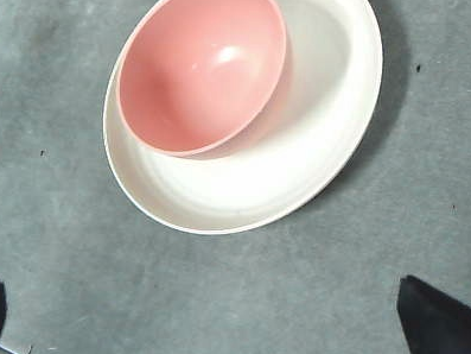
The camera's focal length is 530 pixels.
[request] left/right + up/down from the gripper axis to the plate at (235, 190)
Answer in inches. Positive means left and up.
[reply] [-0.8, -2.7]
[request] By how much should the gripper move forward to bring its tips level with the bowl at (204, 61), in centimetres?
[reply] 28.8
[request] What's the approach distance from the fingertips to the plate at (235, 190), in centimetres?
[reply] 21.5
